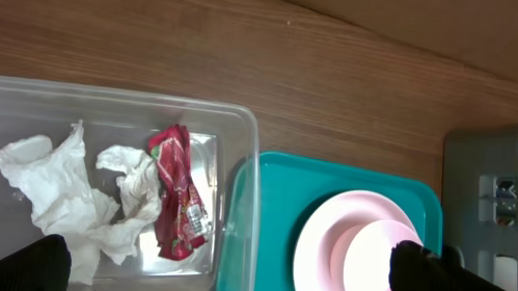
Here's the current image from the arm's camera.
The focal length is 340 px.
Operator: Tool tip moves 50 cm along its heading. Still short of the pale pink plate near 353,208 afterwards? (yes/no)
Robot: no
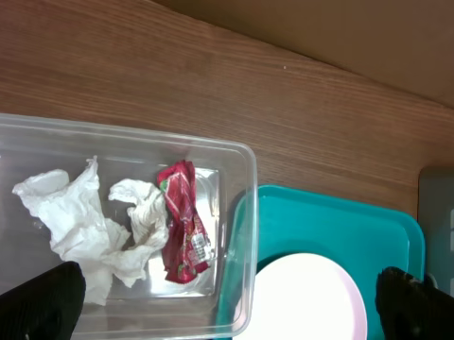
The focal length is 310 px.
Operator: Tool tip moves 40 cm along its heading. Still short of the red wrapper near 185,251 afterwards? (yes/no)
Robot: no
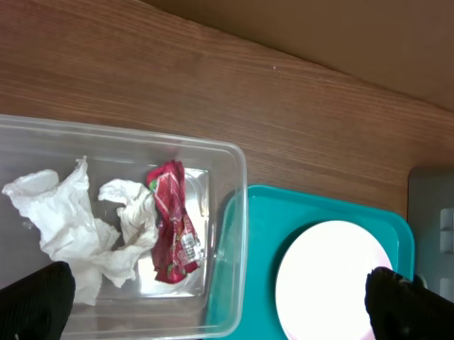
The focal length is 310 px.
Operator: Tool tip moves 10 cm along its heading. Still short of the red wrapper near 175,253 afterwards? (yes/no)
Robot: yes
